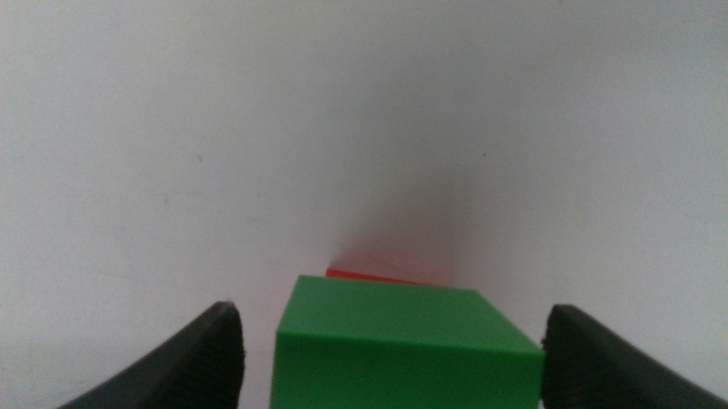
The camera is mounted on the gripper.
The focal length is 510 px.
Prompt: Kindly provide the distance between the green cube near (405, 348) and the point at (513, 101).
Response: about 5.0 inches

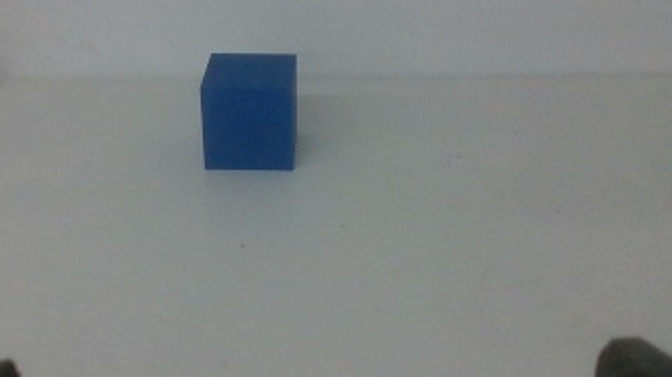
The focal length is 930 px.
Prompt: Kindly provide the distance between the point at (158, 347) and the blue cube near (250, 113).
Response: about 6.4 inches

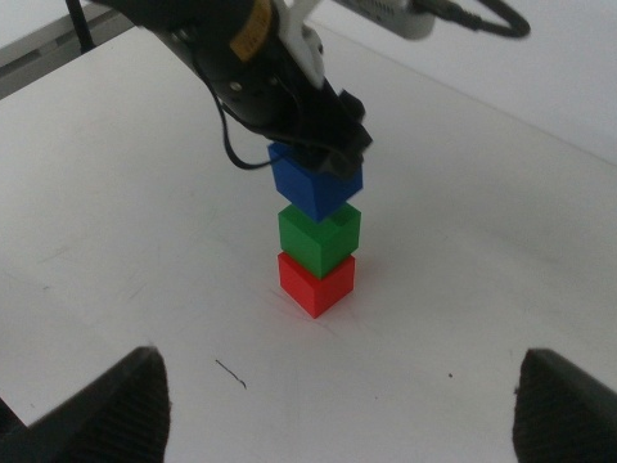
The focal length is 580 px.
Prompt: Kindly provide the distance between the point at (388, 295) and the point at (564, 256).
Response: about 7.5 inches

